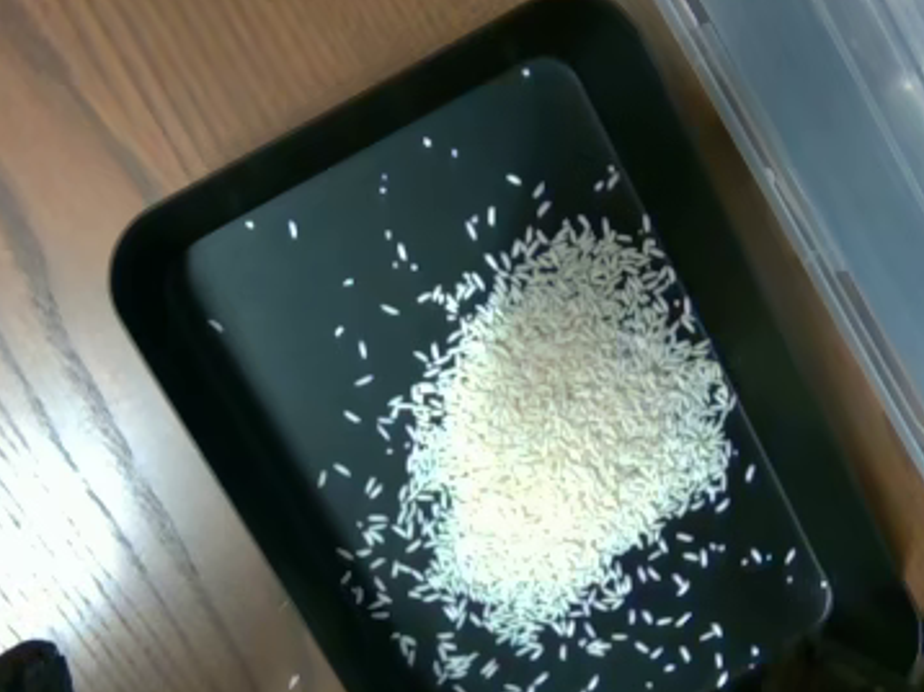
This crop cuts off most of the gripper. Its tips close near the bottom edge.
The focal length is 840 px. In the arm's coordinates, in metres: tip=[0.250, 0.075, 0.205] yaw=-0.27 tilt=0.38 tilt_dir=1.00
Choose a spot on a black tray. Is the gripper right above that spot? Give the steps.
Black tray: pixel (540, 101)
Where the gripper would land: (345, 424)
Offset right in the image ≈ 0.069 m
Offset up in the image ≈ 0.116 m
Image right, in the arm's axes = (cos(yaw), sin(yaw)) = (cos(-0.27), sin(-0.27)) = (0.964, -0.267)
Image up, in the arm's axes = (-sin(yaw), cos(yaw)) = (0.267, 0.964)
Move = offset right * image right + offset up * image up = 0.069 * (0.964, -0.267) + 0.116 * (0.267, 0.964) = (0.097, 0.093) m
Goal = tip + move = (0.250, 0.075) + (0.097, 0.093) = (0.347, 0.168) m
Distance to move = sqrt(0.097^2 + 0.093^2) = 0.134 m
Lined up (within 0.02 m)? 0.134 >= 0.02, so no
